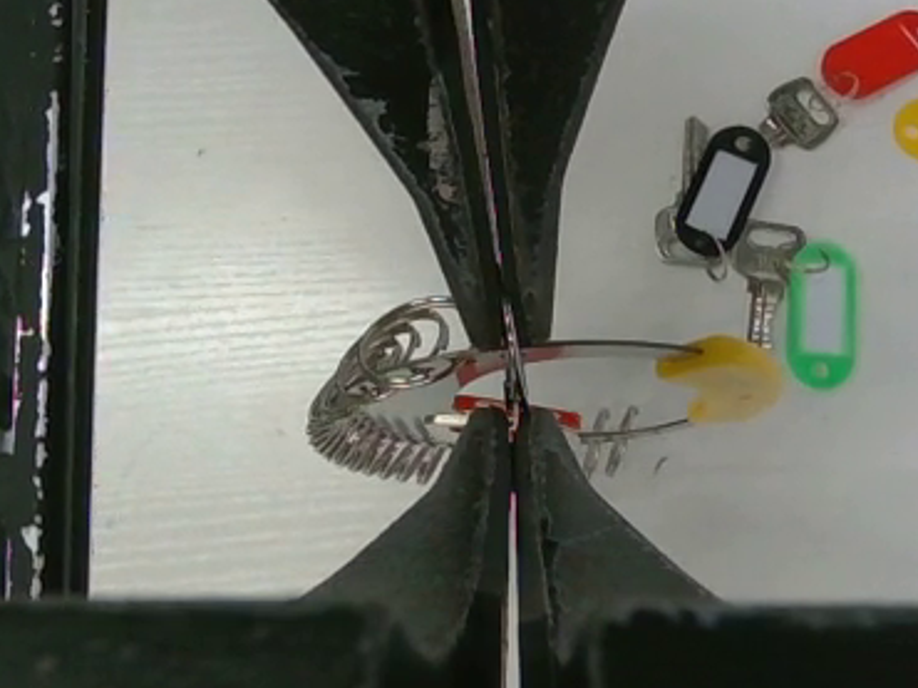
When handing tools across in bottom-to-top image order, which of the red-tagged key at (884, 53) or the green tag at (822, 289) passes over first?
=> The green tag
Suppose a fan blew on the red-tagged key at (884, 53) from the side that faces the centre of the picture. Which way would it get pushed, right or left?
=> Right
